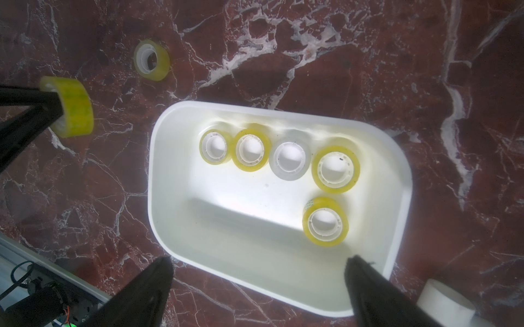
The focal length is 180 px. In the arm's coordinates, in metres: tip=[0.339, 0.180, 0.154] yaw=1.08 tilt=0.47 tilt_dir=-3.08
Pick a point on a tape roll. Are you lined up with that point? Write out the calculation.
Tape roll: pixel (146, 48)
Spot straight below the gripper: (287, 197)
Gap right in the picture ≈ -0.192 m
Gap up in the picture ≈ 0.181 m
Picture right, in the arm's axes = (cos(yaw), sin(yaw)) = (cos(1.08), sin(1.08)) = (0.471, 0.882)
Picture up, in the arm's axes = (-sin(yaw), cos(yaw)) = (-0.882, 0.471)
Move = gap right * picture right + gap up * picture up = -0.192 * (0.471, 0.882) + 0.181 * (-0.882, 0.471) = (-0.250, -0.084) m
New position = tip + move = (0.339, 0.180) + (-0.250, -0.084) = (0.089, 0.096) m
Distance to move = sqrt((-0.250)^2 + (-0.084)^2) = 0.264 m
Lined up (within 0.02 m)? 0.264 >= 0.02, so no
